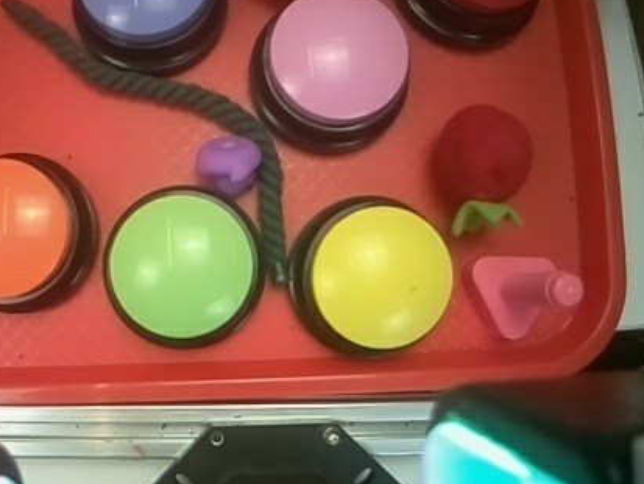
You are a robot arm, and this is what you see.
Behind pixel (8, 409), at a greater camera distance, sits pixel (627, 214), by 7.5 centimetres.
Behind the yellow button @ (381, 275), at a greater camera distance, sits pixel (583, 366), by 4.4 centimetres.
The camera is separated from the small fuzzy dark-red strawberry @ (484, 152) by 26.7 centimetres.
Measured from the camera, pixel (103, 358) is 26.8 centimetres away.
Looking through the camera, pixel (364, 10) is about 27.2 centimetres away.
